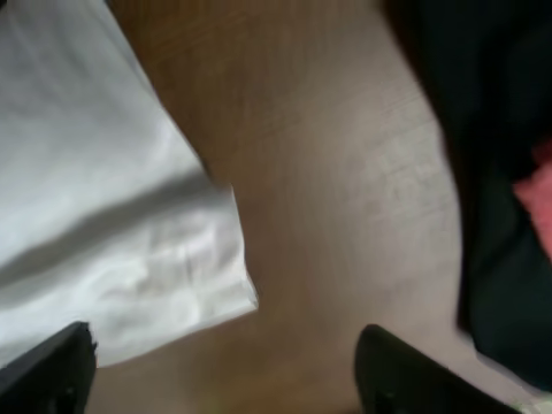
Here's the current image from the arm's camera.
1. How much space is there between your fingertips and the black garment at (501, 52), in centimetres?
Measured at the fingertips, my distance to the black garment at (501, 52) is 14.5 centimetres.
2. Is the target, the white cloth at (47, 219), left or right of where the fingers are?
In the photo, the white cloth at (47, 219) is found to the left of the gripper.
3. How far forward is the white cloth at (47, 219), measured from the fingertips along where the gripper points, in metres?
Projected onto the approach axis, the distance from the fingertips to the white cloth at (47, 219) comes to 0.083 metres.
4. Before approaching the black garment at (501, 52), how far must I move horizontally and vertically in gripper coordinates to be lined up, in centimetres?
The sideways and vertical offset from the gripper's axis to the black garment at (501, 52) is 10.3 centimetres right and 6.6 centimetres up.
